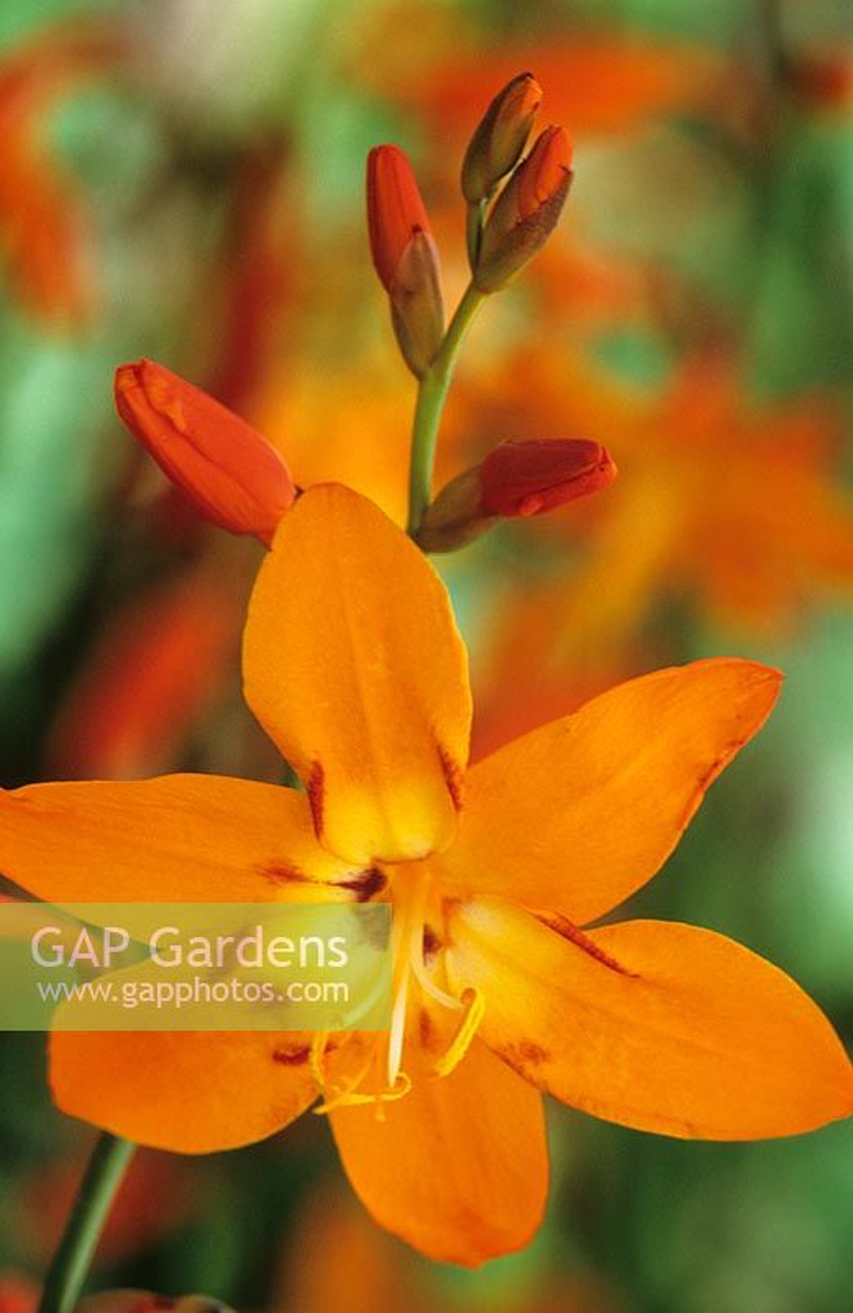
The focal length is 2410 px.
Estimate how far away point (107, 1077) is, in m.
0.175
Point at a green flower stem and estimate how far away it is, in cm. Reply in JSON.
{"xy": [435, 407], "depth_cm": 18.2}
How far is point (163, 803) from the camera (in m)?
0.173
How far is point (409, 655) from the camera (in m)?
0.174
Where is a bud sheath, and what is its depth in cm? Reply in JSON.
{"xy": [205, 450], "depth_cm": 17.7}
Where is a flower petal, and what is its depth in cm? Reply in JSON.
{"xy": [360, 678], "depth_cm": 17.5}
